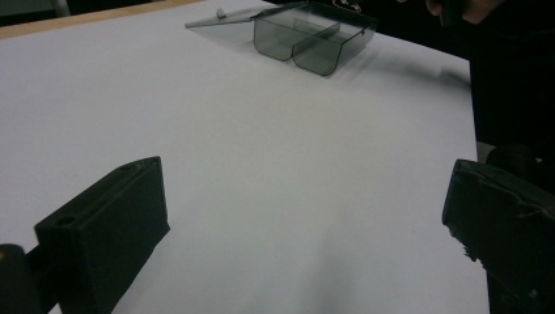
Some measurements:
Query: How far into the scene is the box at (314, 39), counting from the camera? No need to be exact.
Result: 14 inches
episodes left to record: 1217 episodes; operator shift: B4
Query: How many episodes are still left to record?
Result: 1217 episodes
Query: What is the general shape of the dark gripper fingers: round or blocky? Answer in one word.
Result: Blocky
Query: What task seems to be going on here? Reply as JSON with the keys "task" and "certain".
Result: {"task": "possibly reaching toward or handling the clear container on the table", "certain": false}
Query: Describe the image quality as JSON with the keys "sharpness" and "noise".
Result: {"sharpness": "somewhat soft", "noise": "grainy"}
